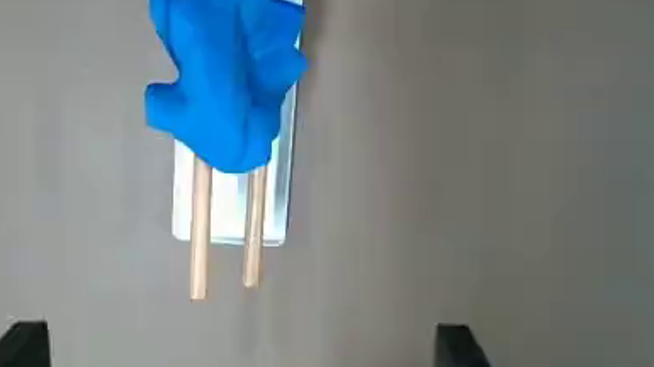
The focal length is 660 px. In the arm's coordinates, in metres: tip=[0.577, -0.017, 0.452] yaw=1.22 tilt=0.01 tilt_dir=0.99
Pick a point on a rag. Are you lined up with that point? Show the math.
Rag: pixel (223, 68)
Spot straight below the gripper: (271, 141)
Gap right in the picture ≈ -0.030 m
Gap up in the picture ≈ 0.050 m
Picture right, in the arm's axes = (cos(yaw), sin(yaw)) = (cos(1.22), sin(1.22)) = (0.344, 0.939)
Picture up, in the arm's axes = (-sin(yaw), cos(yaw)) = (-0.939, 0.344)
Move = gap right × picture right + gap up × picture up = -0.030 × (0.344, 0.939) + 0.050 × (-0.939, 0.344) = (-0.057, -0.011) m
Target = tip + move = (0.577, -0.017) + (-0.057, -0.011) = (0.520, -0.028) m
Length of the move = √((-0.057)² + (-0.011)²) = 0.058 m
Lined up (within 0.02 m)? 0.058 ≥ 0.02, so no
